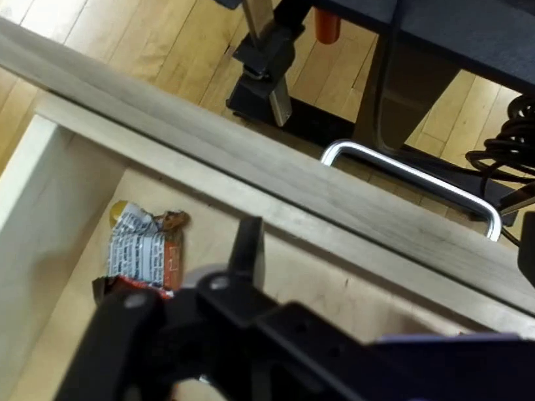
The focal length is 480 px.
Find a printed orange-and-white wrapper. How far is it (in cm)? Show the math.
Position in the image: (139, 257)
Edge pixels: (109, 239), (183, 252)
Size in pixels = √((183 - 109)² + (252 - 239)²) = 75 px
Real size ≈ 4.4 cm
Distance from the camera = focal length · real size / size in pixels = 480 · 4.4 / 75 = 28.2 cm
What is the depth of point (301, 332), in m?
0.086
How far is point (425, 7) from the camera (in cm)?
23.7
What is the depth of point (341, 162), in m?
1.017
